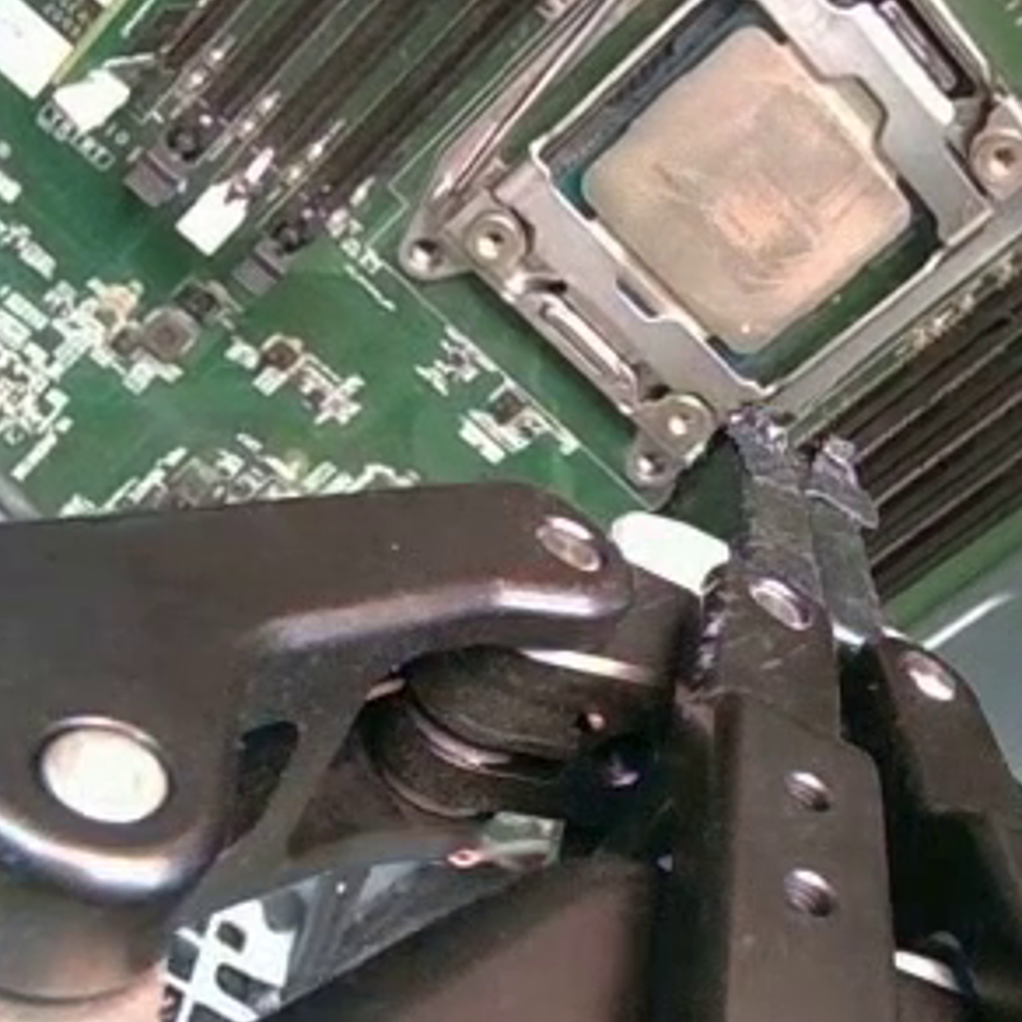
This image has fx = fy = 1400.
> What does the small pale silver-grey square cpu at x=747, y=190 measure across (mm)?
~42 mm
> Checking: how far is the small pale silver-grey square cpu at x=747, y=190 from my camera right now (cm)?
~22.2 cm
